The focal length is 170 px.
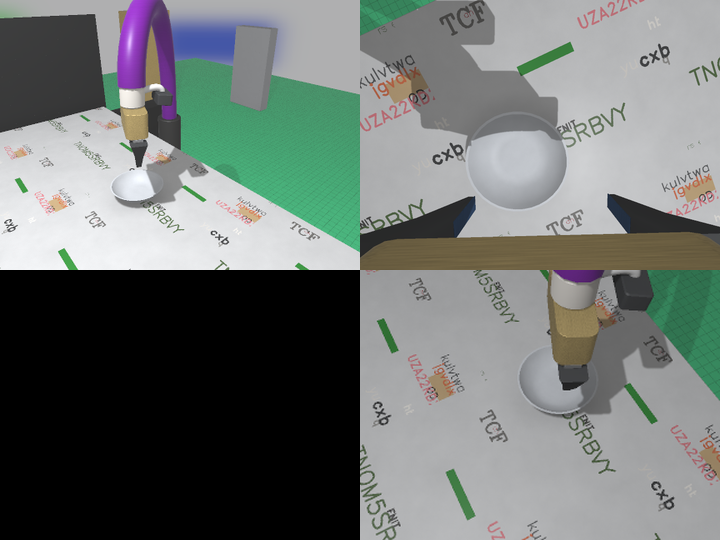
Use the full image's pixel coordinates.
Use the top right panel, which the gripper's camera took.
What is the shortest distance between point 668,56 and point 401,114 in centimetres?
37.7

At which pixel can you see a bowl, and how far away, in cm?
(517, 161), 24.4 cm

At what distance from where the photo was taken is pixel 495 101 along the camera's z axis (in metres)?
0.237

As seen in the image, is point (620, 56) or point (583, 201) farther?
point (583, 201)

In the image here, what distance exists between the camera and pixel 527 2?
22.3 cm

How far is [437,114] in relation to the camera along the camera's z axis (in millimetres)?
235

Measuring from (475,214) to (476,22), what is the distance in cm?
26.5

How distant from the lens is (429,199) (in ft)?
0.818

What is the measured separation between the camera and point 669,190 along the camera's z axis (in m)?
0.265

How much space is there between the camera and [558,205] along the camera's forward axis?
0.853 ft

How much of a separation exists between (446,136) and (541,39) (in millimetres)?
185

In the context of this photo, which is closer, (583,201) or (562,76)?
(562,76)

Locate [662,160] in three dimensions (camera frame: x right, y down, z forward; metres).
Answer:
(0.188, 0.039, 0.259)

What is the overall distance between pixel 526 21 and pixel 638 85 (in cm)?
17.8

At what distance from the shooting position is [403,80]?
228 millimetres

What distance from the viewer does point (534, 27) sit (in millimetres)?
227

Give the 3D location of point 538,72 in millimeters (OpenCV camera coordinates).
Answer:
(-1, -85, 235)
